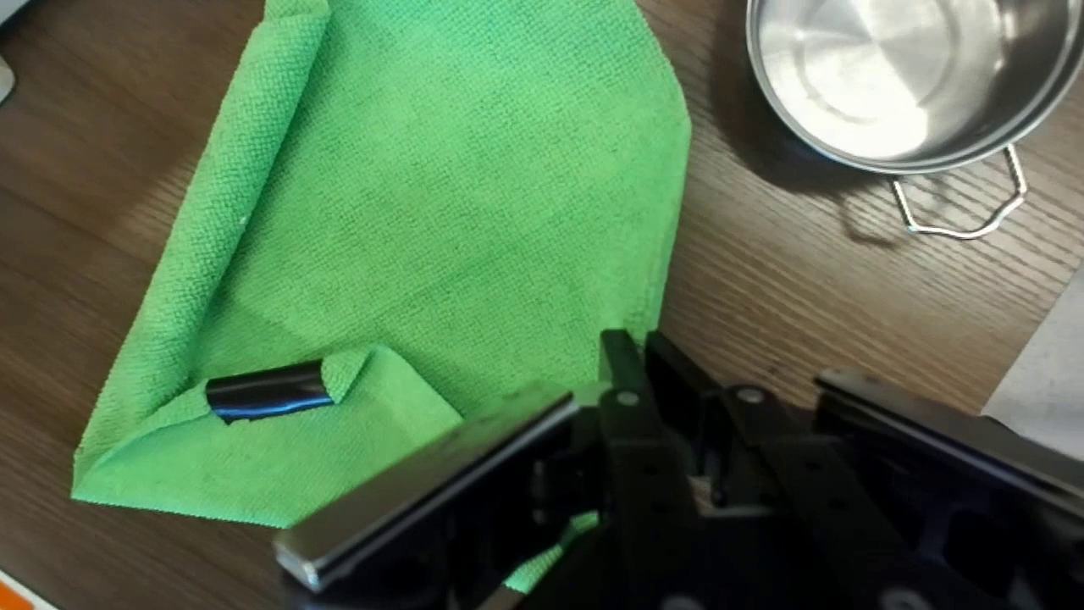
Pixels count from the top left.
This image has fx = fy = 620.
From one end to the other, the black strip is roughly 4.4 centimetres.
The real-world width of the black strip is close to 1.7 centimetres.
